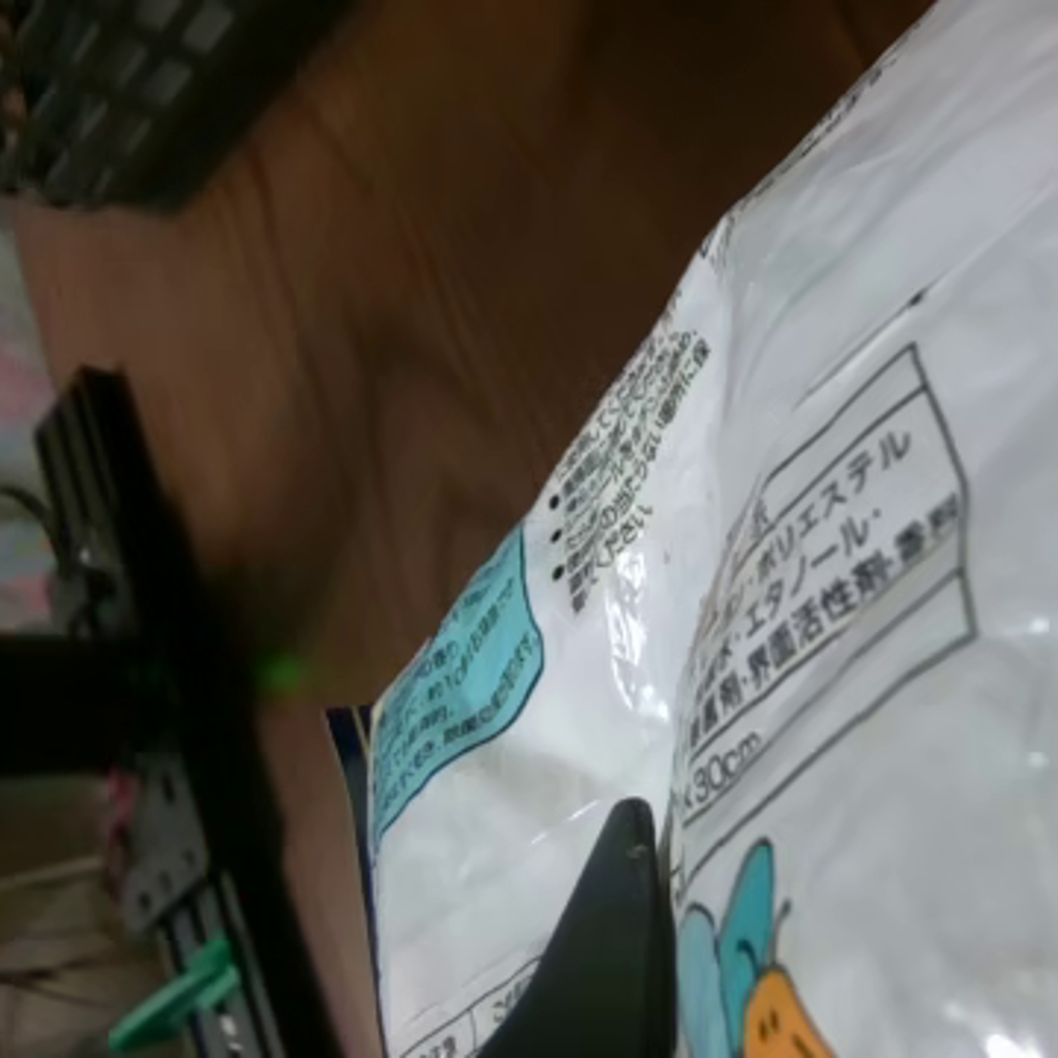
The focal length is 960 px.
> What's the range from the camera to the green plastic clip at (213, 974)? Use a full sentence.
The distance between the lens and the green plastic clip at (213, 974) is 39.1 centimetres.
